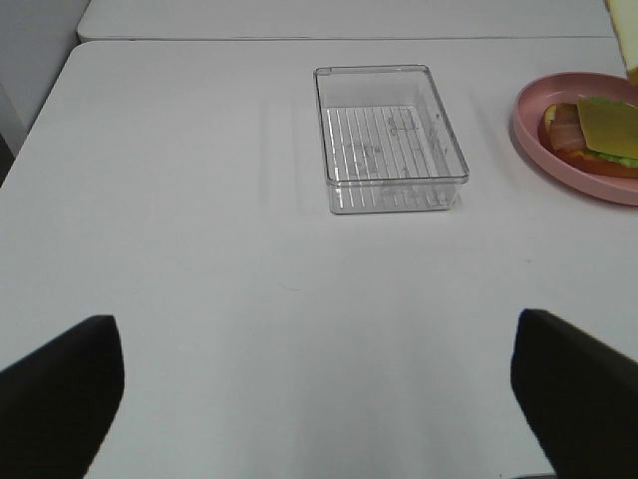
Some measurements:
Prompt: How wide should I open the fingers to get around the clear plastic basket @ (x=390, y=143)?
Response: About 0.139 m, judging by the image.

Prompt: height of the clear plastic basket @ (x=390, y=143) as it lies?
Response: It's 0.045 m tall.

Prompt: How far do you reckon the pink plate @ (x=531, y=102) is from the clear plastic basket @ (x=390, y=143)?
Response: Approximately 0.184 m.

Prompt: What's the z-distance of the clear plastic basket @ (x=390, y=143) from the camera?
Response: Depth: 0.554 m.

